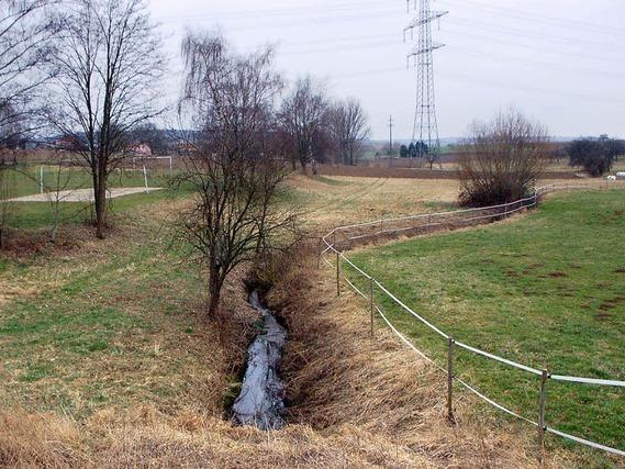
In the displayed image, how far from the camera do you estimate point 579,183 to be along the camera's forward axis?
5894 cm

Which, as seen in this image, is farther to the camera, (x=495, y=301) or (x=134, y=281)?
(x=134, y=281)

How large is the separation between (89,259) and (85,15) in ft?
31.8

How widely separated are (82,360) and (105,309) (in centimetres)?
392

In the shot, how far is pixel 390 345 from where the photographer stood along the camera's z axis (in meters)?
11.7

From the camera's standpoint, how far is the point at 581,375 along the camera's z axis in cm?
993

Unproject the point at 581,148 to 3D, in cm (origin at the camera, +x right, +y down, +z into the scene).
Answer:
(3519, -1121, 7679)

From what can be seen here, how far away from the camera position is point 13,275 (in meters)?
17.7

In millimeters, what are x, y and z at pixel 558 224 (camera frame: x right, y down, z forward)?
(13215, -532, 31515)

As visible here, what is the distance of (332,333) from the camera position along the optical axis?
13787 mm

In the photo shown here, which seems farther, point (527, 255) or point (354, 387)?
point (527, 255)

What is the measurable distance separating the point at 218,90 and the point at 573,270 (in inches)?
553

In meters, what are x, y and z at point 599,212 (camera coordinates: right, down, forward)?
(17.31, -1.33, 35.48)

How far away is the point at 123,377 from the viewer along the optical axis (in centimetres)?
1100

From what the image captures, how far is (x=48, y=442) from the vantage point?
6495 millimetres

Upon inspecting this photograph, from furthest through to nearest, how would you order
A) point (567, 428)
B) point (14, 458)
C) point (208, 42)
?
point (208, 42) > point (567, 428) > point (14, 458)

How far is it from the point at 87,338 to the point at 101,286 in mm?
5336

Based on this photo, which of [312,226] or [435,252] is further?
[312,226]

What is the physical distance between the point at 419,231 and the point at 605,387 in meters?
21.4

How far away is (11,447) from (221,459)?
2283 millimetres

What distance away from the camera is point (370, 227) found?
30668mm

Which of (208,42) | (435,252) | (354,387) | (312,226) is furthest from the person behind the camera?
(208,42)

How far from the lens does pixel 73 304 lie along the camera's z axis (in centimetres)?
1550
